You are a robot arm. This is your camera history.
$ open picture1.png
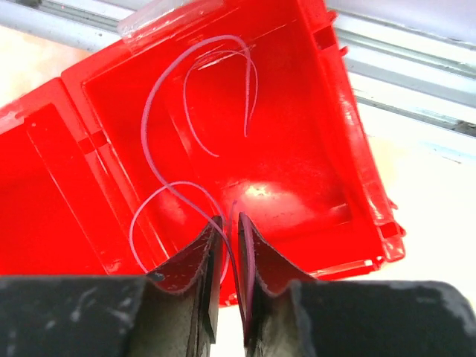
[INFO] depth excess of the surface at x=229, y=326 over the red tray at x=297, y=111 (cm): 7.1
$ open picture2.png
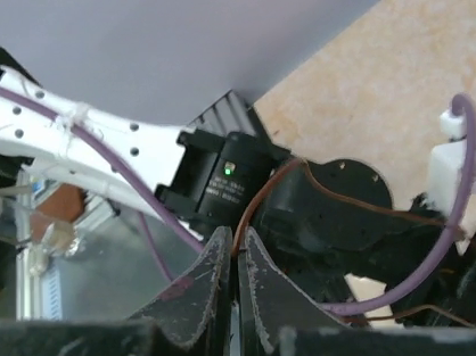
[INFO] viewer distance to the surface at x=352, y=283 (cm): 51.8
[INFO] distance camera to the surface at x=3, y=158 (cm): 38.8
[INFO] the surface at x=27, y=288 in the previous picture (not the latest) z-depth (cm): 3.3
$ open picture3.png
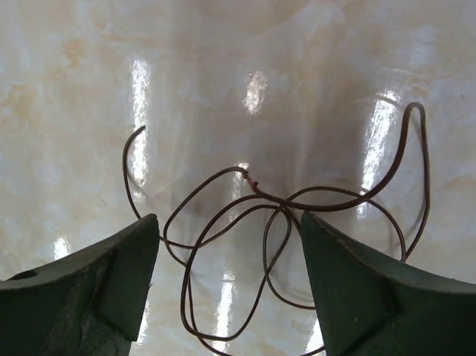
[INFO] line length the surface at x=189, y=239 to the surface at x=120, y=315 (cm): 7.5
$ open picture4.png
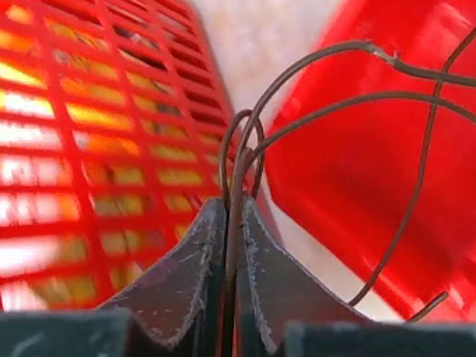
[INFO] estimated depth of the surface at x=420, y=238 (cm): 30.6
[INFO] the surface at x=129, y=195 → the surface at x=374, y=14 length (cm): 14.5
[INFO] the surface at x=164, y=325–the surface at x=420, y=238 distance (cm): 26.0
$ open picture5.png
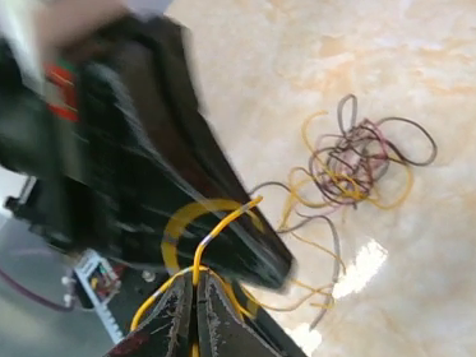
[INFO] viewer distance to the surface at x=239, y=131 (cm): 56.2
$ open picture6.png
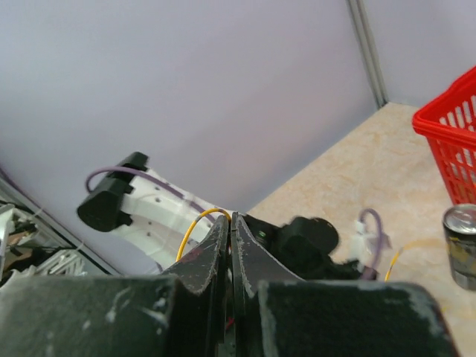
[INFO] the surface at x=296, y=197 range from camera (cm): 83.2
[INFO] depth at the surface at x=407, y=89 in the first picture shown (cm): 19.0
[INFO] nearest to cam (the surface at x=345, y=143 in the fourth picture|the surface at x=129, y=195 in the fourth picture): surface at x=129, y=195 in the fourth picture
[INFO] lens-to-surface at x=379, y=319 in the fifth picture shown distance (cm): 38.6
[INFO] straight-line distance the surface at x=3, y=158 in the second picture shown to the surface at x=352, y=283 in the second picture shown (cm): 38.7
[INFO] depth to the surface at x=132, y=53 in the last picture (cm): 67.4
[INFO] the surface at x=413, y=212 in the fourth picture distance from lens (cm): 30.8
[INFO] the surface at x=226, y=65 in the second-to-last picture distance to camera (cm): 62.6
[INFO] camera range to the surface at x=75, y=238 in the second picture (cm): 84.4
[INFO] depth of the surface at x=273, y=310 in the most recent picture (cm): 3.2
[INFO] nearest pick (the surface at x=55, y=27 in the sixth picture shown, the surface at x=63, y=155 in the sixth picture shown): surface at x=55, y=27 in the sixth picture shown
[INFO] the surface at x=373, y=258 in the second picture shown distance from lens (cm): 31.4
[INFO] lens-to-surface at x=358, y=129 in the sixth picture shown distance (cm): 91.8
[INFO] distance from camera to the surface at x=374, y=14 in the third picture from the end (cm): 25.9
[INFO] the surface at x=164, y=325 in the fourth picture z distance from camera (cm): 7.1
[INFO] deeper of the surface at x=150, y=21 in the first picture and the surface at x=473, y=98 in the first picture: surface at x=473, y=98 in the first picture
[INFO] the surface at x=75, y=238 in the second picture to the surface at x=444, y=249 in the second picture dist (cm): 70.8
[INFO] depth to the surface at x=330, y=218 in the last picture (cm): 71.5
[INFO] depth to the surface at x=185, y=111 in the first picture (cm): 20.8
